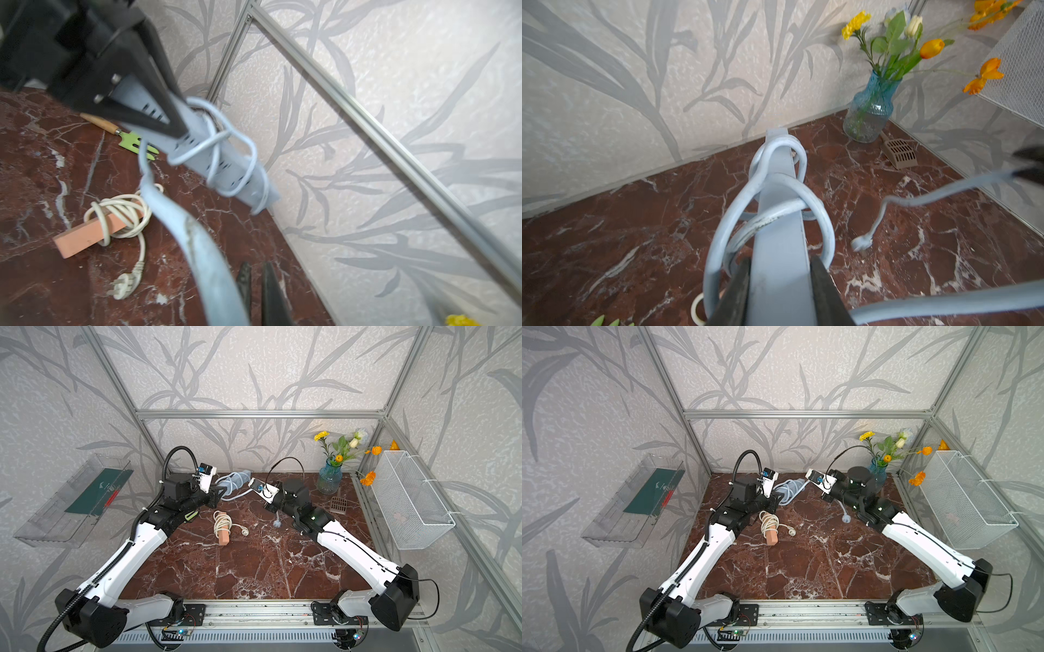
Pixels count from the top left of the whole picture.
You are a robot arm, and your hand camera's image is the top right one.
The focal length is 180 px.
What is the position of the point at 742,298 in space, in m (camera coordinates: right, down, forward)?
(-0.015, 0.047, 0.067)

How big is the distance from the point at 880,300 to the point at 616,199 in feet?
1.99

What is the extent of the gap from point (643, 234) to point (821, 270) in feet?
1.47

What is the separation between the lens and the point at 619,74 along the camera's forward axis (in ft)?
1.13

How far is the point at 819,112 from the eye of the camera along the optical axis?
72.5cm

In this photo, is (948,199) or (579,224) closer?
(579,224)

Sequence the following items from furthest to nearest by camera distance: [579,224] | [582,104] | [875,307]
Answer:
[579,224] → [582,104] → [875,307]

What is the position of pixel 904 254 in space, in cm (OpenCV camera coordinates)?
(27.4, 19.4, 40.7)

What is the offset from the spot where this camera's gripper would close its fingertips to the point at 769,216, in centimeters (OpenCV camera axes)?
(-0.7, -2.3, 0.1)

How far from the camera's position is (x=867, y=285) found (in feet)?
1.20

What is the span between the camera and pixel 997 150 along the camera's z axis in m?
0.55

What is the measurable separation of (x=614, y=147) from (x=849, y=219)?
0.58 m

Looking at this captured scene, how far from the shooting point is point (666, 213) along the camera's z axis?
16.47 inches

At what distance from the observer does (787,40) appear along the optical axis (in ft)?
1.56

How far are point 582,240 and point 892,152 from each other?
0.80 metres

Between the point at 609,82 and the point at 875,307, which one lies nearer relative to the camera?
the point at 875,307

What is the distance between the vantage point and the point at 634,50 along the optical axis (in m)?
0.33

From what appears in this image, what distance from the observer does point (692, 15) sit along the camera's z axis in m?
0.34

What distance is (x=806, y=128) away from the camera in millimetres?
642

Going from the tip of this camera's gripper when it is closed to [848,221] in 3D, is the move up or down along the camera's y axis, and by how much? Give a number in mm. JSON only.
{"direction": "down", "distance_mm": 84}

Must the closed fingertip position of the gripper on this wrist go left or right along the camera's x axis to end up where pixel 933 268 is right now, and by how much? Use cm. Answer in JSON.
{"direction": "right", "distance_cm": 32.8}

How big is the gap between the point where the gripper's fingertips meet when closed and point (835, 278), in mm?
337

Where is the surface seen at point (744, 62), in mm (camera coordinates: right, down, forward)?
(-91, -233, 453)

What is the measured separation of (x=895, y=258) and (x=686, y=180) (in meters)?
0.53

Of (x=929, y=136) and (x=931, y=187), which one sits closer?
(x=931, y=187)

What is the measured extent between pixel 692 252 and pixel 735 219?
35.3cm

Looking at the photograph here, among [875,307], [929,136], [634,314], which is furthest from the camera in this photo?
[929,136]
